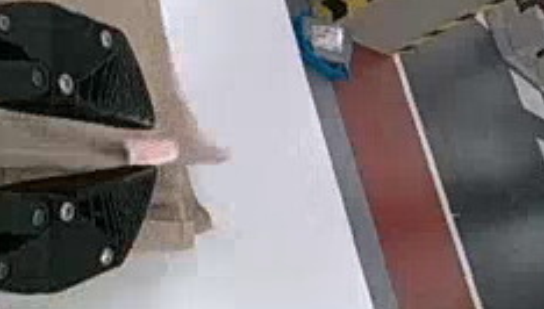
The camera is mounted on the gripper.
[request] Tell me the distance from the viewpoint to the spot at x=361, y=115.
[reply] Approximately 240 cm.
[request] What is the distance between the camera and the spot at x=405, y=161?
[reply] Approximately 262 cm.
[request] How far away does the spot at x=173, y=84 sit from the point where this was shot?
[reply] Approximately 33 cm.
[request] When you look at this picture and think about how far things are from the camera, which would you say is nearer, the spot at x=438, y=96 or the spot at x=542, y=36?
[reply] The spot at x=438, y=96.
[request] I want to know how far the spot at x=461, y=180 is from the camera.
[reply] Approximately 324 cm.
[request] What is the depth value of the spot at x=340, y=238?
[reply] Approximately 42 cm.
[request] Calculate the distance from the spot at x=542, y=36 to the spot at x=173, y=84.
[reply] Approximately 666 cm.
